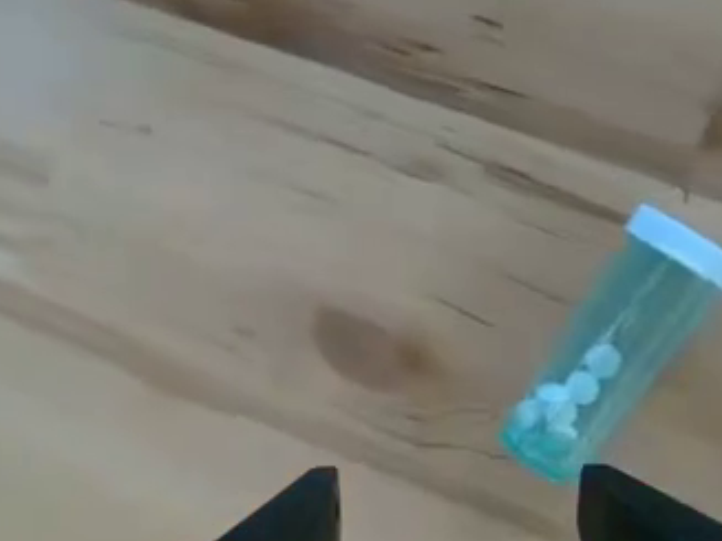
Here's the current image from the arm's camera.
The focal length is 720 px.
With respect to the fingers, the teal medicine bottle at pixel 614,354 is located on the right.
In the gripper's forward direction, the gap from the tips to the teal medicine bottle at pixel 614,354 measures 7.2 centimetres.
